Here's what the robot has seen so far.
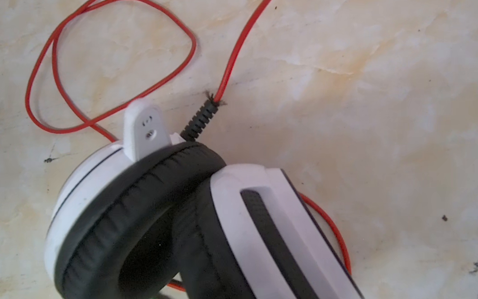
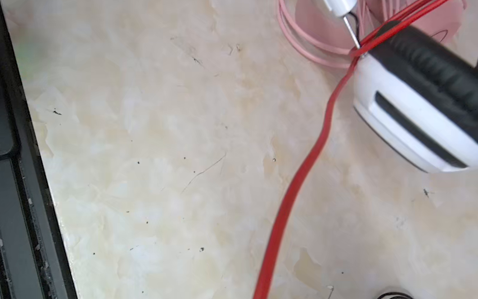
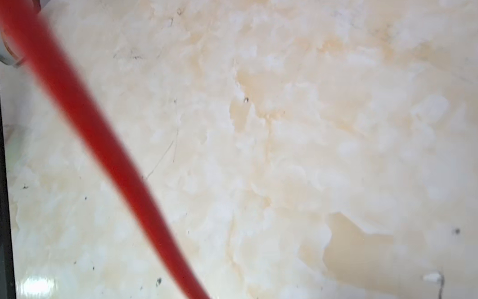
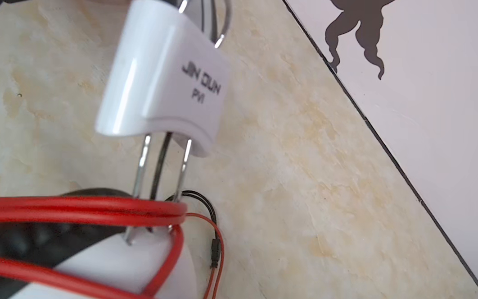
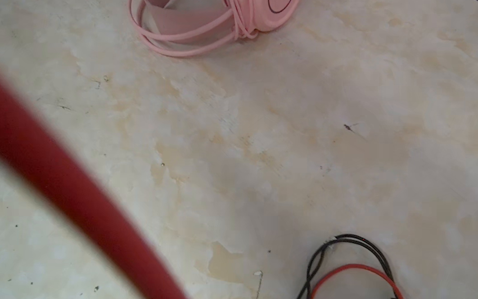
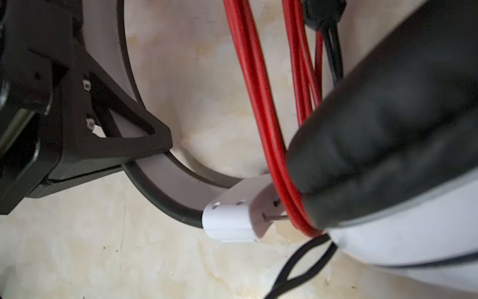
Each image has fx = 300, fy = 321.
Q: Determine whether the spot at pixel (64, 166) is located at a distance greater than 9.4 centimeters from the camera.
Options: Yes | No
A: Yes
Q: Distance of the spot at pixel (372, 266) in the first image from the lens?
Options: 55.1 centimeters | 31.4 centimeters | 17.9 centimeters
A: 17.9 centimeters
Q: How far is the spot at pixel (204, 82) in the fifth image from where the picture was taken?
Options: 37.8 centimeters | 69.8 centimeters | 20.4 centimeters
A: 37.8 centimeters
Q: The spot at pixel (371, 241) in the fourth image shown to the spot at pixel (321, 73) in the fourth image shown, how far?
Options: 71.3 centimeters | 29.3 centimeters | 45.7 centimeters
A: 29.3 centimeters
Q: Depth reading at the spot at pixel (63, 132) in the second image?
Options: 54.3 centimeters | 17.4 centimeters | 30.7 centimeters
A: 30.7 centimeters
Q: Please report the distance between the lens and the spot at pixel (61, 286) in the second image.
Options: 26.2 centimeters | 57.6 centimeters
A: 26.2 centimeters
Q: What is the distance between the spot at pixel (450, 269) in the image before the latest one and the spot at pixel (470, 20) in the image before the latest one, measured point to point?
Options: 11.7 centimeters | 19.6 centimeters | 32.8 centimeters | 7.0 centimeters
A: 32.8 centimeters
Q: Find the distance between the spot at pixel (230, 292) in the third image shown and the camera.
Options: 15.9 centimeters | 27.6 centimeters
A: 15.9 centimeters
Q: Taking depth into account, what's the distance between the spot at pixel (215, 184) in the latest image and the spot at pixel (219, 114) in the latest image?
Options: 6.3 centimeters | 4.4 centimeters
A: 4.4 centimeters
